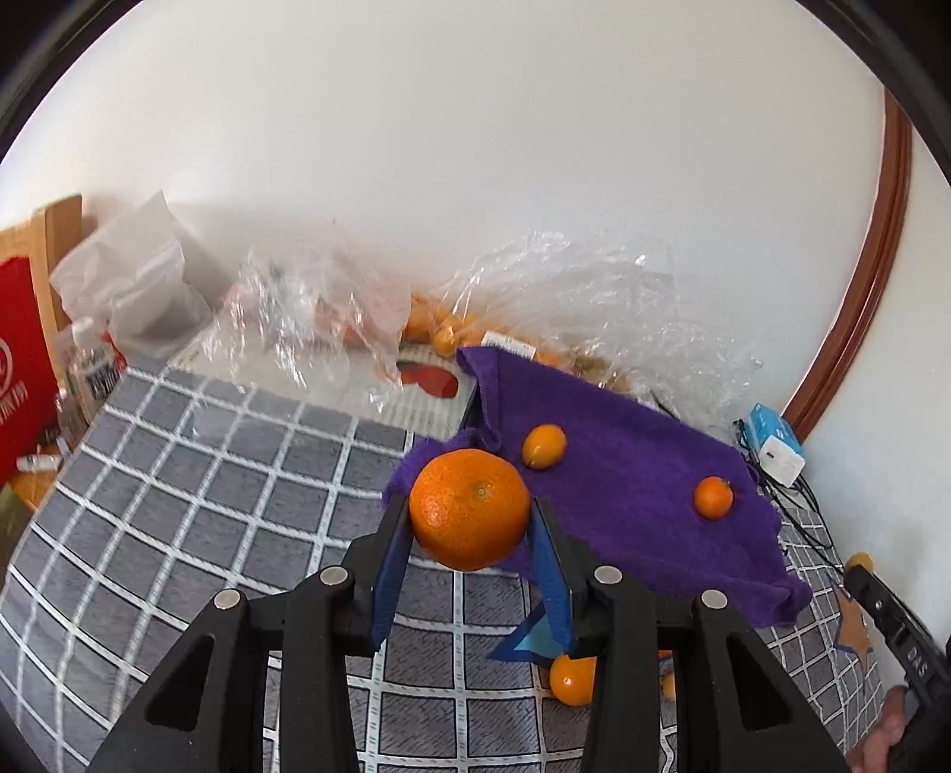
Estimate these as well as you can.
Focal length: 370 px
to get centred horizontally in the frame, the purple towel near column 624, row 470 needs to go left.
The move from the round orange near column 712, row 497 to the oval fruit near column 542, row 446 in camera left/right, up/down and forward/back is 17.3 cm left, 5.4 cm up and 1.0 cm back.
